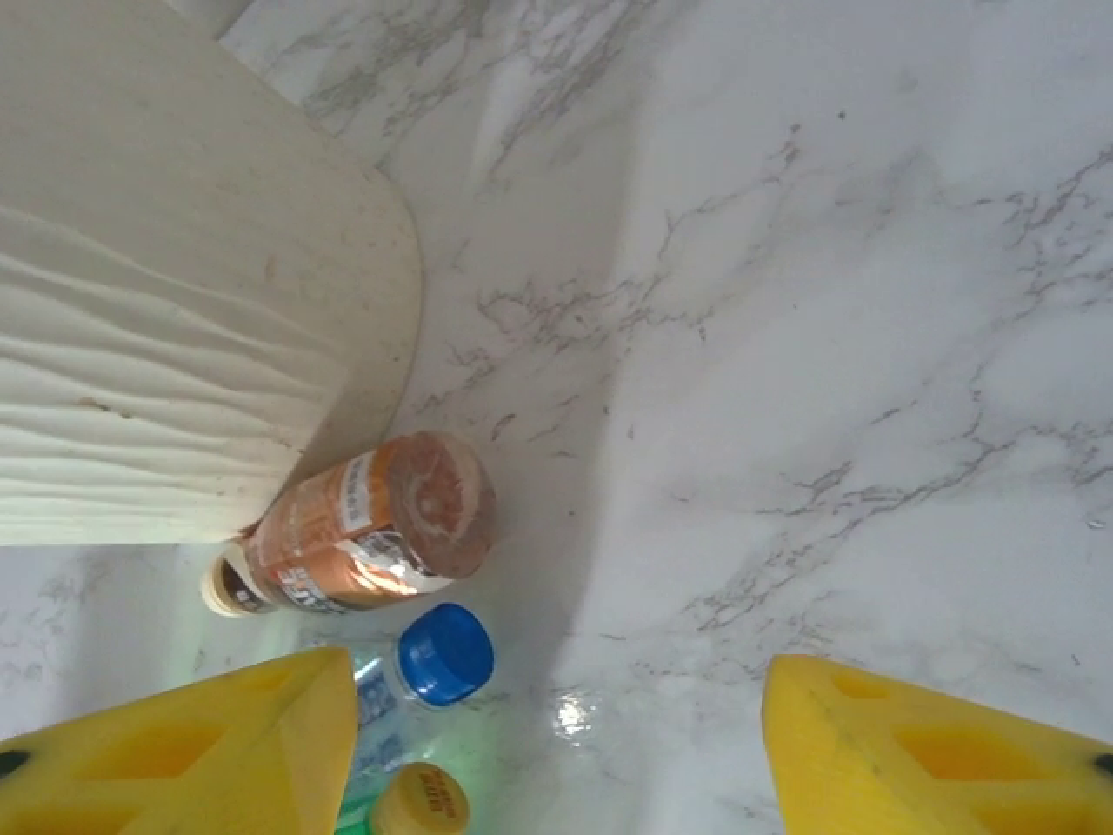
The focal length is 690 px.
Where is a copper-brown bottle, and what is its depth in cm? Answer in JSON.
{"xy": [374, 522], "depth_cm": 22.7}
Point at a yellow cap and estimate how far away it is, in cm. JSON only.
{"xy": [418, 801], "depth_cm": 22.5}
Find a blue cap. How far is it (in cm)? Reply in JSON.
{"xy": [446, 653], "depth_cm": 23.3}
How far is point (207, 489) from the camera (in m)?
0.272
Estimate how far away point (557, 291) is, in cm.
28.5
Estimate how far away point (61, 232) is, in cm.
19.0
